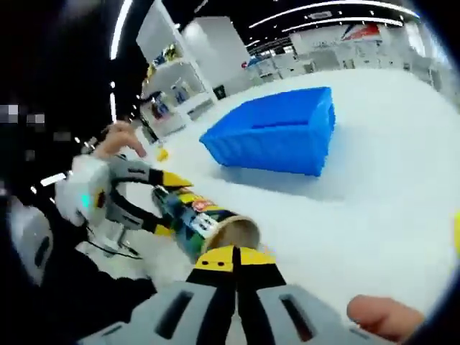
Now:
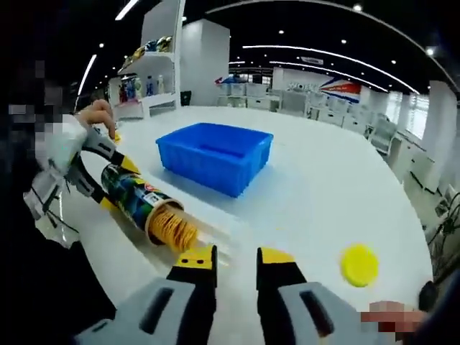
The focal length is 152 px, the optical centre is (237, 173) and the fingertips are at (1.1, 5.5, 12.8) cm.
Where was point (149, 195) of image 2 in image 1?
[199, 218]
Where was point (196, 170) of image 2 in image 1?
[257, 156]
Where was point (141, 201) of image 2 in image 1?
[189, 230]
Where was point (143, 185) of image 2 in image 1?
[191, 203]
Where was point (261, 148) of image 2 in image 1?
[325, 106]
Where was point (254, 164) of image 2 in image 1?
[323, 127]
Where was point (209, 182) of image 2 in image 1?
[277, 165]
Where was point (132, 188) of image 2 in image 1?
[180, 210]
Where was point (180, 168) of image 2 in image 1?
[237, 159]
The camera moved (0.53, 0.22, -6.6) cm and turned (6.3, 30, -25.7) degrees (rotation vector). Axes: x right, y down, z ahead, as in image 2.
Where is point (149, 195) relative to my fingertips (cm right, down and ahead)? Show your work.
In image 1: (199, 218)
Lens distortion: too large to triangulate
Estimated depth ≈ 16.7 cm
Right of the camera ≈ -11.0 cm
Down from the camera ≈ 2.8 cm
Offset = (right, down, depth) − fingertips = (-11.0, 2.8, 16.7) − (1.1, 5.5, 12.8) = (-12.1, -2.7, 3.9) cm
Between the fingers? no
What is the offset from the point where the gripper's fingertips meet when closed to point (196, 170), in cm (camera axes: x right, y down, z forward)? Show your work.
In image 1: (257, 156)
Lens distortion: too large to triangulate
Estimated depth ≈ 28.7 cm
Right of the camera ≈ -7.9 cm
Down from the camera ≈ -0.5 cm
Offset = (right, down, depth) − fingertips = (-7.9, -0.5, 28.7) − (1.1, 5.5, 12.8) = (-9.0, -6.0, 15.9) cm
Between the fingers? no
